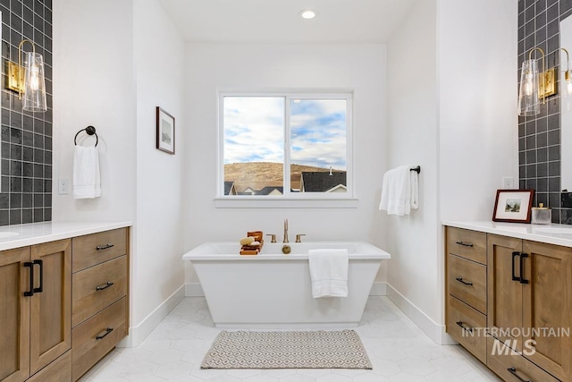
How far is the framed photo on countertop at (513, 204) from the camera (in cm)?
233.6
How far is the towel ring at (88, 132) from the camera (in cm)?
241.7
